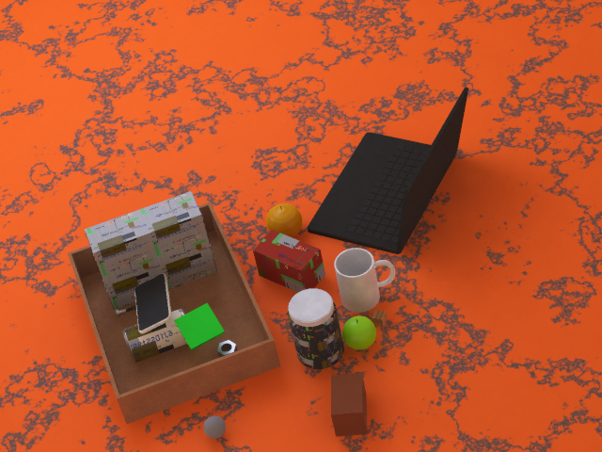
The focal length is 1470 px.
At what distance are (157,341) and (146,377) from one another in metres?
0.071

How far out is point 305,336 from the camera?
8.592 ft

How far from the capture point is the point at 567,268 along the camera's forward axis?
2766 mm

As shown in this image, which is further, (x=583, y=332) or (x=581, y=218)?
(x=581, y=218)

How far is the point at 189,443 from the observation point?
261.5 cm

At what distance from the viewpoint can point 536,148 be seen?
118.36 inches

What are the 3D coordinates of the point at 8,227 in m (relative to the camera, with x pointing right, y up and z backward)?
(-0.613, -0.003, -3.082)

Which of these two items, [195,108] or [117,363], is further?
[195,108]

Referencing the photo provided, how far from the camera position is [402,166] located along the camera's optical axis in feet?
9.879

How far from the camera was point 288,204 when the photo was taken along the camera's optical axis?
291.3 centimetres

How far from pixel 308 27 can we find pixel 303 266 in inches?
32.46

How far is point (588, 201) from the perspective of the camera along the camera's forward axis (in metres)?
2.881

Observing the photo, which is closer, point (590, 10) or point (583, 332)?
point (583, 332)

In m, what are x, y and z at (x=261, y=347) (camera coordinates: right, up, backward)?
(-0.071, -0.220, -2.657)

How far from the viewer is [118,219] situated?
9.144ft

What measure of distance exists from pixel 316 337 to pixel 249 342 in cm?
18.7

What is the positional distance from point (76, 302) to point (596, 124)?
44.11 inches
